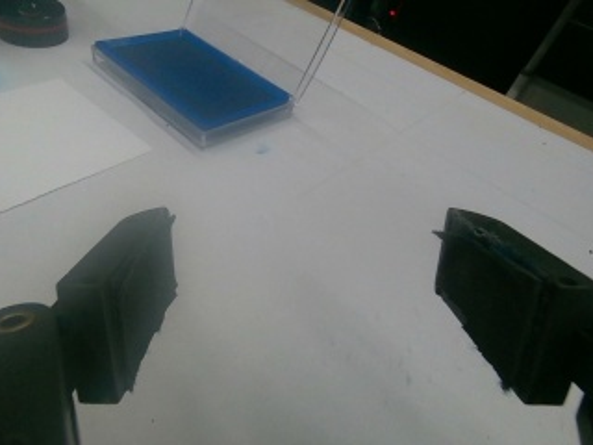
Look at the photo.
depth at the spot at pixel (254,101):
0.285 meters
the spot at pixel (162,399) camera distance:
0.144 meters
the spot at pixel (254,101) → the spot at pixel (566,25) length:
1.568 meters
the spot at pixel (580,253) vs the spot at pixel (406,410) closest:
The spot at pixel (406,410)
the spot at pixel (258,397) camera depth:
0.153 meters
